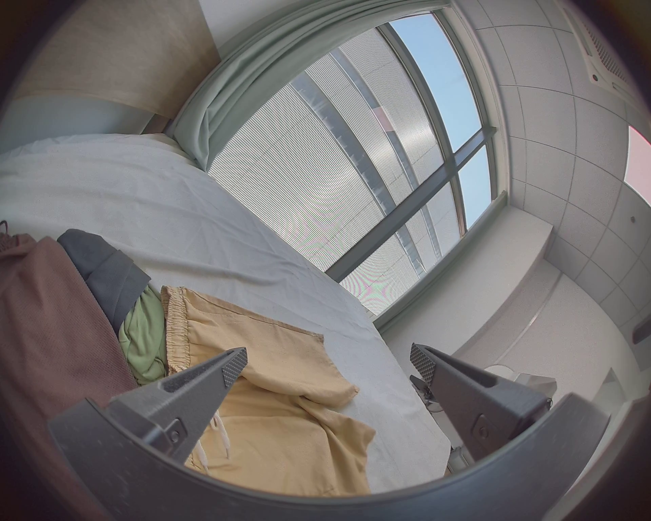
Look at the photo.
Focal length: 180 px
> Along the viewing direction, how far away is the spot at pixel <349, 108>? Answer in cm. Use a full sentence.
The spot at pixel <349, 108> lies at roughly 92.9 cm from the camera.
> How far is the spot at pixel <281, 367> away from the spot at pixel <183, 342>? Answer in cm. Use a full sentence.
In the real scene, the spot at pixel <281, 367> and the spot at pixel <183, 342> are separated by 20.9 cm, point to point.
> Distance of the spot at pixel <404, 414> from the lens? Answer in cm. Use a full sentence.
The estimated depth of the spot at pixel <404, 414> from the camera is 54.9 cm.
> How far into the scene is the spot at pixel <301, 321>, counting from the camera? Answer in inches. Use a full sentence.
The distance from the camera to the spot at pixel <301, 321> is 21.9 in.
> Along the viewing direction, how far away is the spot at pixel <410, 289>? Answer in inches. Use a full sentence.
The spot at pixel <410, 289> sits 80.6 in from the camera.
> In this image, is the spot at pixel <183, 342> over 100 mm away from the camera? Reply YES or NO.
YES
